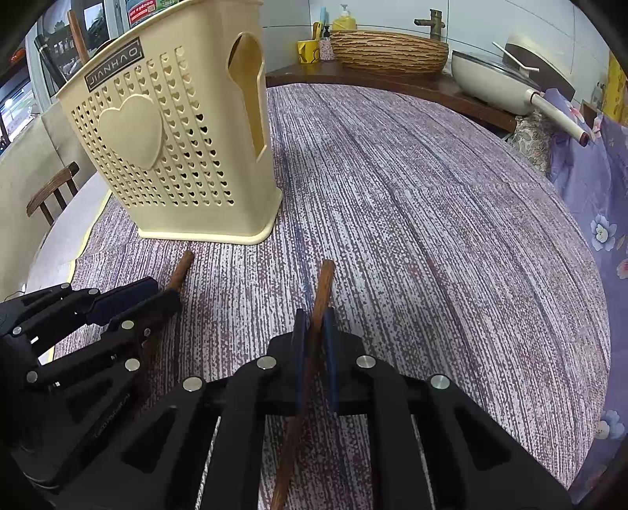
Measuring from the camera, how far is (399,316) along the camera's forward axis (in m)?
0.128

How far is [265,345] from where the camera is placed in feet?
0.401

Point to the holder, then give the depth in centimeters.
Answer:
(177, 157), 11.4 centimeters

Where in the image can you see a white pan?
[491, 82]

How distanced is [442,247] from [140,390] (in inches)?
7.49

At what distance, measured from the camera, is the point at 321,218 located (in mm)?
177

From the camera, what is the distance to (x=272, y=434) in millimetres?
93

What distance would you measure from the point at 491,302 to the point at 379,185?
0.430ft

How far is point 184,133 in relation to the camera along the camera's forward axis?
0.324ft

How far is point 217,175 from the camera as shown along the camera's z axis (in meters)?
0.122

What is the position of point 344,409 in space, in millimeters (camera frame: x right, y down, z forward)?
(10, 50, 66)

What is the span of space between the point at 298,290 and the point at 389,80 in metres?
0.625

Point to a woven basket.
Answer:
[389,49]

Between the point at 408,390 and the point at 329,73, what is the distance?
74.0 cm

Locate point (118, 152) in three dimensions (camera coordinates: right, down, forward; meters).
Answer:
(-0.123, -0.065, 0.105)

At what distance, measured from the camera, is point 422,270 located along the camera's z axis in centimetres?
14.4

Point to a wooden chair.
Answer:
[50,190]

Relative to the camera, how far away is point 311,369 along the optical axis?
0.112 m

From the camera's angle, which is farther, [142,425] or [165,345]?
[165,345]

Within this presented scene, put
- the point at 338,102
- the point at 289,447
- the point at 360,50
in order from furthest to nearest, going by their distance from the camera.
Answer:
the point at 360,50 → the point at 338,102 → the point at 289,447

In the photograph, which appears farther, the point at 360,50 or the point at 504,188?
the point at 360,50
